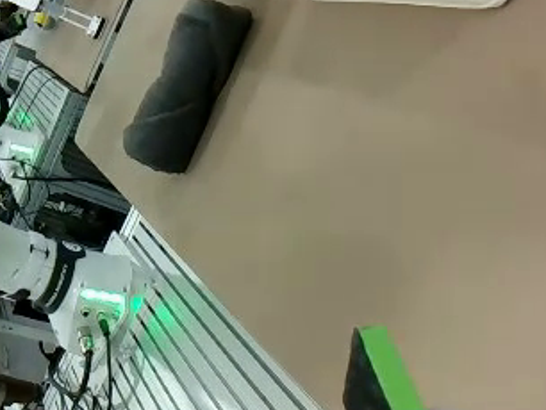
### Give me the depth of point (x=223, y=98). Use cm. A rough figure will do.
Estimated at 75 cm.

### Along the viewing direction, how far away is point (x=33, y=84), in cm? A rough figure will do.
The camera is 269 cm from point (x=33, y=84).

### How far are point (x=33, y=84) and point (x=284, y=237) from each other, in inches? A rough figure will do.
Close to 96 in.

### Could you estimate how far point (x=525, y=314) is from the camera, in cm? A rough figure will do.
36 cm from the camera.

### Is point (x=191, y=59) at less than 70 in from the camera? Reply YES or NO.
YES

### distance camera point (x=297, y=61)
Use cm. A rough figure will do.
That's 65 cm.

